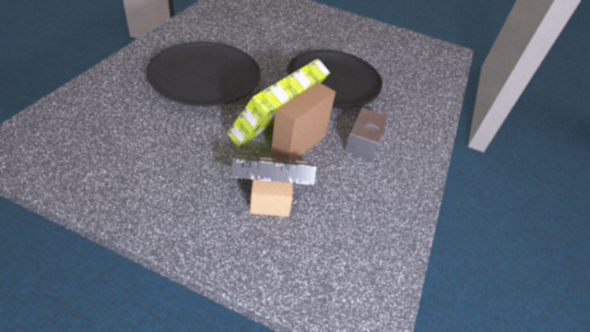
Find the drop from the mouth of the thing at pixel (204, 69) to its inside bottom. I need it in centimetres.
1.6
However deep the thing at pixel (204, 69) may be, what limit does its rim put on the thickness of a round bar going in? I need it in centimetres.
23.5
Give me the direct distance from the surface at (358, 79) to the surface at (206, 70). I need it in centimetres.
34.3
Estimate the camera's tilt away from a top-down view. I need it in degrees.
44
